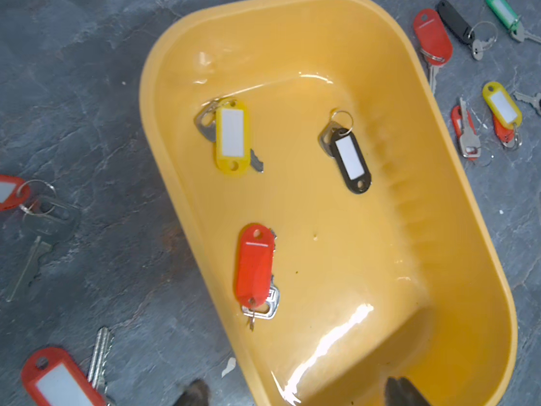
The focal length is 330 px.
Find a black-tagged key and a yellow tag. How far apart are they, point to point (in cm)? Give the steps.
Black-tagged key: at (345, 148), depth ≈ 24.4 cm
Yellow tag: at (496, 97), depth ≈ 31.4 cm
Difference in the image plane ≈ 16.7 cm
Depth difference = 31.4 - 24.4 = 7.0 cm
Distance = sqrt(difference in the image plane^2 + depth difference^2) = sqrt(16.7^2 + 7.0^2) = 18.1 cm
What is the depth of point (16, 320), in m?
0.166
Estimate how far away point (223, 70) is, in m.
0.205
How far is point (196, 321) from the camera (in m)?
0.197
